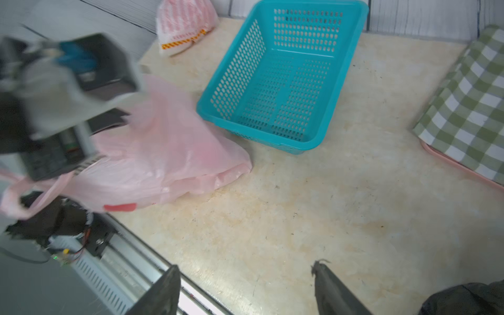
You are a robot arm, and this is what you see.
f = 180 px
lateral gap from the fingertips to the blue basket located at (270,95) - Right 51 mm
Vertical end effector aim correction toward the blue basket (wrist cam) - Up
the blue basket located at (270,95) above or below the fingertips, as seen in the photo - Above
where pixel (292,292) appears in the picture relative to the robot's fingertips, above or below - Below
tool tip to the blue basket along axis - 407 mm
